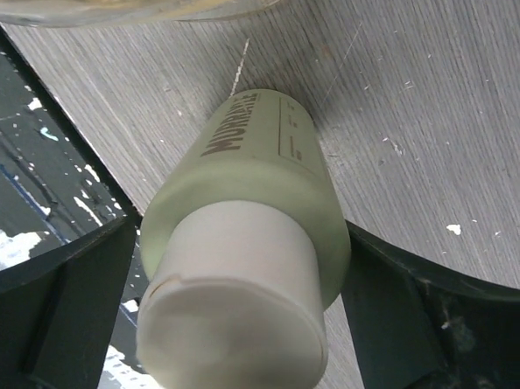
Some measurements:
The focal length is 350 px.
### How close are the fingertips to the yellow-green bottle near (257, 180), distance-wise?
approximately 0.055 m

